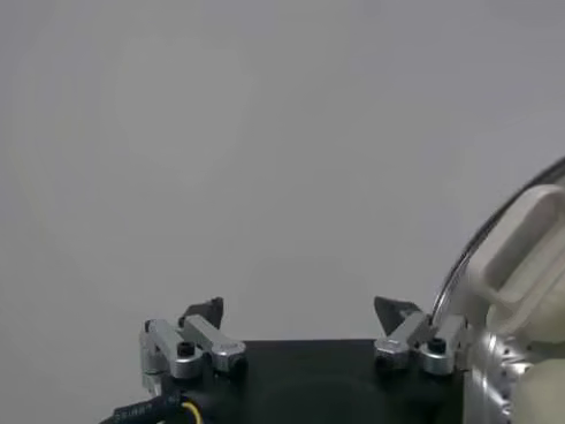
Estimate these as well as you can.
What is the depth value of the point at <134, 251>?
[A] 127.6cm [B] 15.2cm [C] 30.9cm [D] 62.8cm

D

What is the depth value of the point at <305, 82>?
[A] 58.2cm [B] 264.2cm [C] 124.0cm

A

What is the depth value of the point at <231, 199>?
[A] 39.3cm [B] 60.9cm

B

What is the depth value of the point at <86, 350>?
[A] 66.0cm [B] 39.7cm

A

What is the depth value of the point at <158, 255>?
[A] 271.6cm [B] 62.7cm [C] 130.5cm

B

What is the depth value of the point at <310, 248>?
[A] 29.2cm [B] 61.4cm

B

